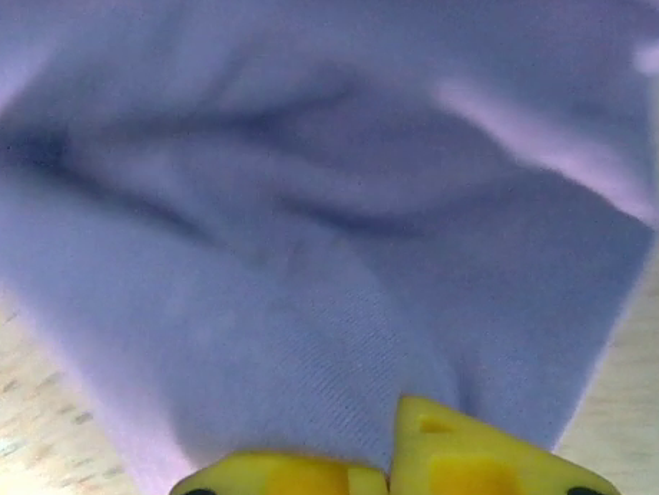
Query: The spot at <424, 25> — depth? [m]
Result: 0.168m
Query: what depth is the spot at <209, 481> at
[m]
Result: 0.068m
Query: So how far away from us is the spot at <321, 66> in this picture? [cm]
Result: 16.3cm
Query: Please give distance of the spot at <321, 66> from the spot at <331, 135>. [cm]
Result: 2.1cm
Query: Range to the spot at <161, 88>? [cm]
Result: 15.9cm
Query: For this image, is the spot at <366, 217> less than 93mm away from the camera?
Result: no
